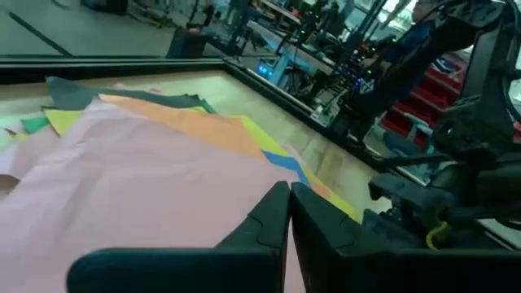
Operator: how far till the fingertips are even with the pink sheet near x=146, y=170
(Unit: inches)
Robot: 6.8 inches.
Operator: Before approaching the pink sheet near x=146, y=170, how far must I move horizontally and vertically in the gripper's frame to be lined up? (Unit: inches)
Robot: 5.5 inches to the left / 2.7 inches down.
